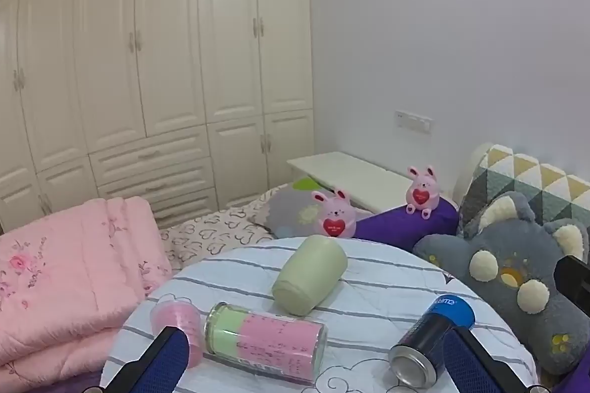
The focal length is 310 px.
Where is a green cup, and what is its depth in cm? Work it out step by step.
Position in the image: (311, 274)
Edge pixels: (288, 259), (331, 292)
Apparent size = √((331 − 288)² + (292 − 259)²) = 54 px
Actual size ≈ 7.7 cm
Distance = focal length × actual size ÷ apparent size = 310 × 7.7 ÷ 54 = 44.2 cm
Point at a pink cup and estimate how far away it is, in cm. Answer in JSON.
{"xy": [182, 313], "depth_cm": 34.9}
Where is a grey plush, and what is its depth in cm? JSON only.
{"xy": [515, 282], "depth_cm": 71.3}
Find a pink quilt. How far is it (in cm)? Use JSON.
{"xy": [51, 292], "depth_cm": 66.7}
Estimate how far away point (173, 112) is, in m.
1.64
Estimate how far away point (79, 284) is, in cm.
72.2
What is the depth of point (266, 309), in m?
0.43
